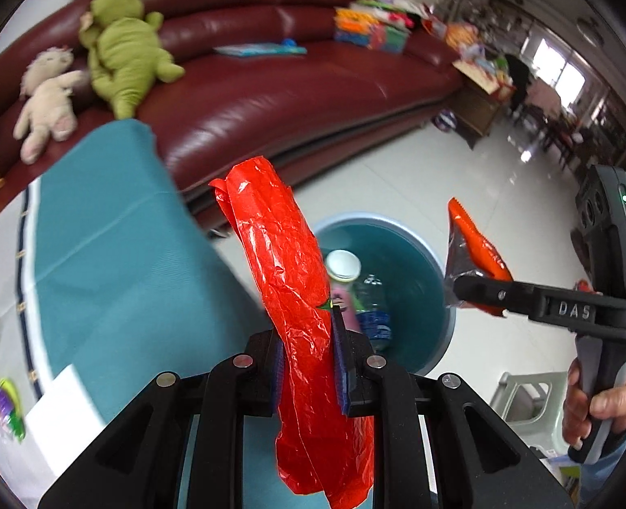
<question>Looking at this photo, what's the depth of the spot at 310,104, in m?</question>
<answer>Close to 0.546 meters.</answer>
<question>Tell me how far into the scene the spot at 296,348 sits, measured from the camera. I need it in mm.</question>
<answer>The camera is 94 millimeters from the spot at 296,348.</answer>
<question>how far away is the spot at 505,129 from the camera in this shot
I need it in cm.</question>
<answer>About 192.3 centimeters from the camera.</answer>
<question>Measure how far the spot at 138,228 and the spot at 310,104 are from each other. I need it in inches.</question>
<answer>20.3 inches</answer>
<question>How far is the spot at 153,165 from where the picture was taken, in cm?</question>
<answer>25.5 centimeters, roughly.</answer>
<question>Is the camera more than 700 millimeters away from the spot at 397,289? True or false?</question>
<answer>false</answer>
